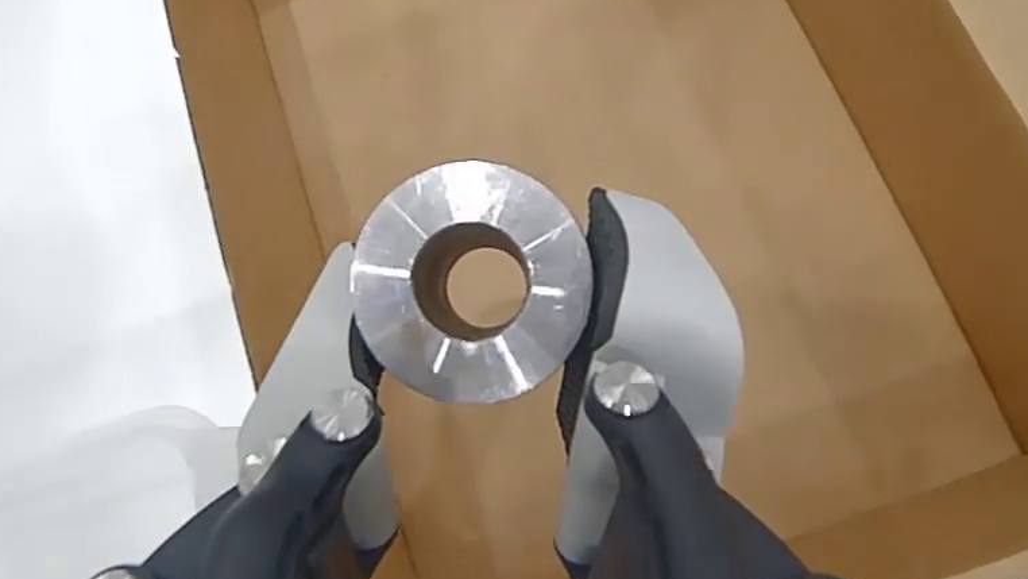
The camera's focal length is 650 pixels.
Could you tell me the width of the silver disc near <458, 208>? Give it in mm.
That'd be about 39mm.
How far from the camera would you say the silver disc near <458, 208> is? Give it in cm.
The camera is 10cm from the silver disc near <458, 208>.
